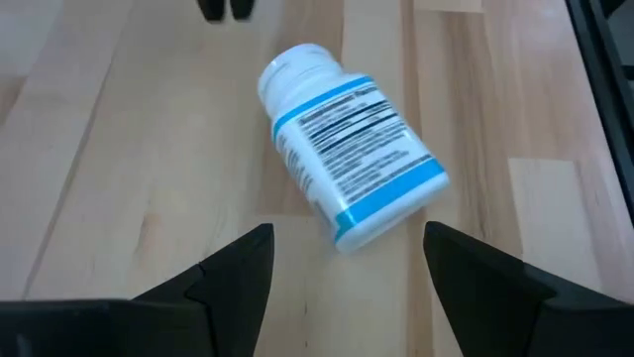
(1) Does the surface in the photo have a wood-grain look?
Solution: Yes, the surface has a wood-grain look.
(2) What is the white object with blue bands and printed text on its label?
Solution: It is a white bottle with a cap.
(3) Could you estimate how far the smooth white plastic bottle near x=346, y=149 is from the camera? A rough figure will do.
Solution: I'd estimate 12 cm.
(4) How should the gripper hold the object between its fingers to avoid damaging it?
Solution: Grip its sides gently, without crushing.
